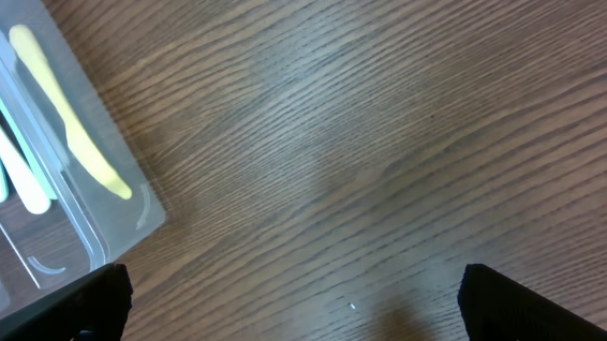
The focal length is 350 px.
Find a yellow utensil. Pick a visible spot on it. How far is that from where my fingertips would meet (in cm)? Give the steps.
Where the fingertips would meet: pixel (288, 284), depth: about 9.5 cm
Yellow utensil: pixel (86, 152), depth: about 29.2 cm
Ahead = object depth - fingertip depth = 29.2 - 9.5 = 19.7 cm
Right of the fingertips: about -17.1 cm
Down from the fingertips: about -3.8 cm
Distance = sqrt(ahead^2 + right^2 + down^2) = sqrt(19.7^2 + (-17.1)^2 + (-3.8)^2) = 26.4 cm
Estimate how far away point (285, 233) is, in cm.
28.1
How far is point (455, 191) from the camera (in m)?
0.25
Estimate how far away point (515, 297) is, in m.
0.07
